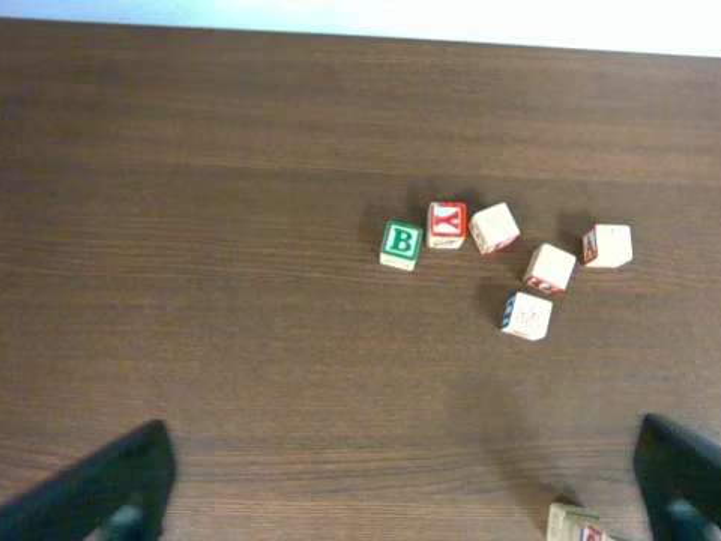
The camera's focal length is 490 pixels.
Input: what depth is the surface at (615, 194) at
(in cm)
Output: 44.1
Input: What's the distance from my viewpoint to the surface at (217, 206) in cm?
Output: 45.0
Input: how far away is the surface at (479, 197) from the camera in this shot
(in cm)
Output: 44.5
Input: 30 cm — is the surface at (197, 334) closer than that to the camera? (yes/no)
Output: no
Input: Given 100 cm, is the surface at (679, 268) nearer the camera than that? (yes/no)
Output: yes
